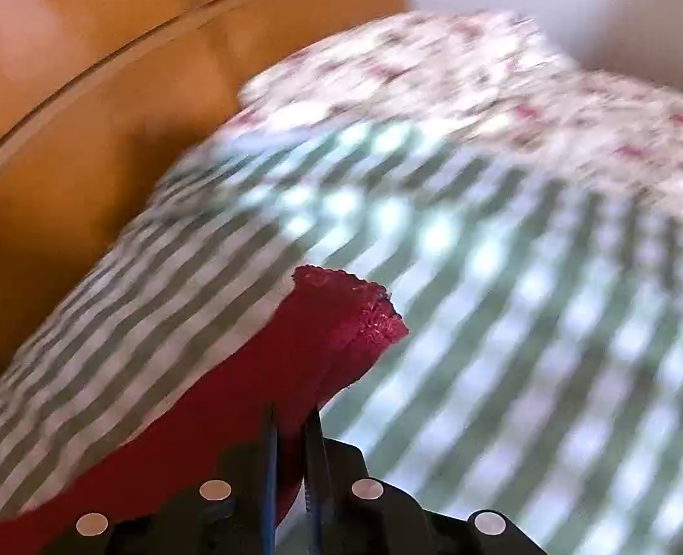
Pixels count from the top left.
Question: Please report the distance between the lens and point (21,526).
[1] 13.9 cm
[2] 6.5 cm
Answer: 1

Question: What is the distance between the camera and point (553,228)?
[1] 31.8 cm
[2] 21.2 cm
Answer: 2

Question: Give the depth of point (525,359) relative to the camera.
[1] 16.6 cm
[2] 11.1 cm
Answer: 1

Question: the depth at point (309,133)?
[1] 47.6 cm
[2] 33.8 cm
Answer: 2

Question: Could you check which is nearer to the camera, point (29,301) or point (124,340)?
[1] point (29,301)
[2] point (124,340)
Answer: 2

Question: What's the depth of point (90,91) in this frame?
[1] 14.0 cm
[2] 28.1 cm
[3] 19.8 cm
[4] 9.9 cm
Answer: 2

